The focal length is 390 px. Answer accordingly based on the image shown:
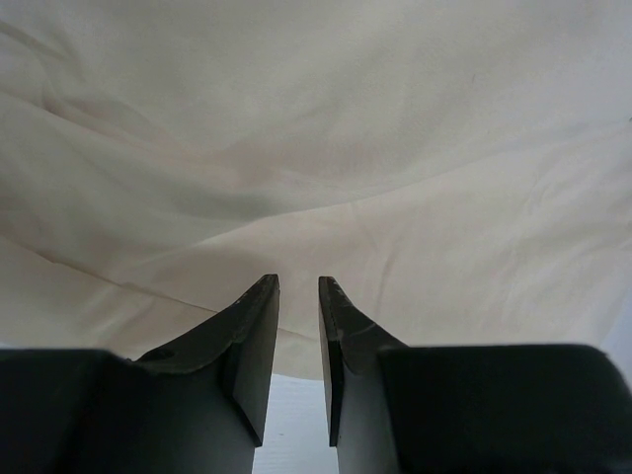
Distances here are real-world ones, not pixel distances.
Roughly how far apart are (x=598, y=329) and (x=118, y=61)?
37.0cm

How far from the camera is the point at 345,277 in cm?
21.5

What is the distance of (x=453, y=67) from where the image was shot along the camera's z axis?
0.176 m

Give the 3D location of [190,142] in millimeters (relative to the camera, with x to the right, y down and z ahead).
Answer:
(-54, -42, 161)

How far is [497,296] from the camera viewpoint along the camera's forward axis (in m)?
0.248

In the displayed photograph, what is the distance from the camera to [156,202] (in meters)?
0.161

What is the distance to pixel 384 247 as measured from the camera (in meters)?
0.220

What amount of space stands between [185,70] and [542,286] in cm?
24.9

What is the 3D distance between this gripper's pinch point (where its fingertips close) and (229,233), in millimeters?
54

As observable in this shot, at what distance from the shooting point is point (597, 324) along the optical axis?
11.96 inches

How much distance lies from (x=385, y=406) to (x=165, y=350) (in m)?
0.053

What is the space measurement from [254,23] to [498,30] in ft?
0.358

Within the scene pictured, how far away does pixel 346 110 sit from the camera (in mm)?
174

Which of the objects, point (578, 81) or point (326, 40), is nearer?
point (326, 40)

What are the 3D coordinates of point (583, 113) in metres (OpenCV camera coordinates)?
(0.146, -0.071, 0.210)

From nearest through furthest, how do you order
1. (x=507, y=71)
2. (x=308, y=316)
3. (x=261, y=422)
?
(x=261, y=422)
(x=507, y=71)
(x=308, y=316)

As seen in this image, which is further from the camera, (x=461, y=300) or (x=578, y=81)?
(x=461, y=300)

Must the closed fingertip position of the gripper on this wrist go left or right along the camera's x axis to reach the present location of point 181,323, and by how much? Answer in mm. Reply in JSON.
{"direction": "left", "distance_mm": 59}

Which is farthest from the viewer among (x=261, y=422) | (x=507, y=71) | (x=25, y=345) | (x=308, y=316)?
(x=308, y=316)

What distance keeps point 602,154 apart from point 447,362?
26.9 centimetres

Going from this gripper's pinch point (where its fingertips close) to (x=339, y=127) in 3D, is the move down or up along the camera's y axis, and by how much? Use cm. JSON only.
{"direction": "up", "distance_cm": 6.9}

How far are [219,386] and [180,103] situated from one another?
0.410ft

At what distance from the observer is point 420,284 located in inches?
9.06

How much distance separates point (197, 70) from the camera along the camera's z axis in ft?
0.492

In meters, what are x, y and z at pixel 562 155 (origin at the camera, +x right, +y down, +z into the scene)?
(0.144, -0.052, 0.227)

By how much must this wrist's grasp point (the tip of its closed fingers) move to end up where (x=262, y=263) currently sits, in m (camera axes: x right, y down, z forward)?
(-0.023, -0.006, 0.047)
